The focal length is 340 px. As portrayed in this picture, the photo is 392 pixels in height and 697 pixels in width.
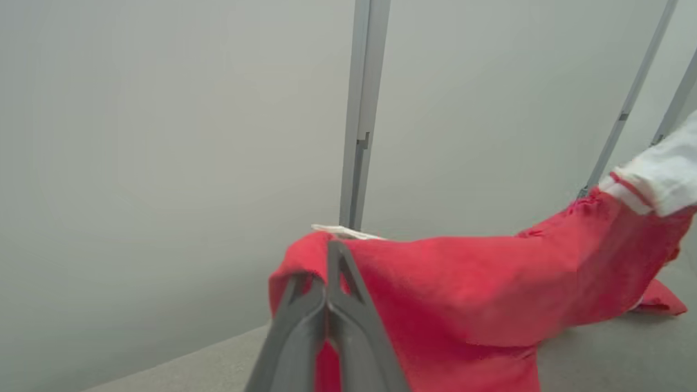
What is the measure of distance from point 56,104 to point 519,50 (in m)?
0.862

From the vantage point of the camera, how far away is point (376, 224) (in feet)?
2.638

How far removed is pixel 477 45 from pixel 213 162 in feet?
1.882

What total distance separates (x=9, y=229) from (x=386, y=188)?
644 millimetres

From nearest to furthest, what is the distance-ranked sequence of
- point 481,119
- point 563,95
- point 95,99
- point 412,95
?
1. point 95,99
2. point 412,95
3. point 481,119
4. point 563,95

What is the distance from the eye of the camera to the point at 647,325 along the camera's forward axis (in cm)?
43.0

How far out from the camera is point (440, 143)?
795mm

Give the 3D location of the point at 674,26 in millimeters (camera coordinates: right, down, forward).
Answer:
(943, -492, 1006)

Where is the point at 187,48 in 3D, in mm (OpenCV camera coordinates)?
(-211, -194, 451)

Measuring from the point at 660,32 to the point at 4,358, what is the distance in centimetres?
172.6

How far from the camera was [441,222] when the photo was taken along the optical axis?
92.5cm

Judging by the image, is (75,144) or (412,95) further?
(412,95)

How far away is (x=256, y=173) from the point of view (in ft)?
1.890

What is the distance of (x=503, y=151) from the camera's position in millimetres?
924

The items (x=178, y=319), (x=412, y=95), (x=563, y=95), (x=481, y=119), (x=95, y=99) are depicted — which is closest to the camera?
(x=95, y=99)

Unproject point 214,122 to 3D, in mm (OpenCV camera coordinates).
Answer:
(-199, -109, 506)

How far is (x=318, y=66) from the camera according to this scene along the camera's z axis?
564 mm

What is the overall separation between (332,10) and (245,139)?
238 millimetres

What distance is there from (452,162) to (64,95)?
74.4 cm

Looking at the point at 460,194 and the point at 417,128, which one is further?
the point at 460,194

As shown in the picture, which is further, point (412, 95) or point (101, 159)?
point (412, 95)

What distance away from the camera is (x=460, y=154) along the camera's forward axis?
2.778 feet

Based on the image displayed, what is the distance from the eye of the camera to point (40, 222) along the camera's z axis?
0.425 metres
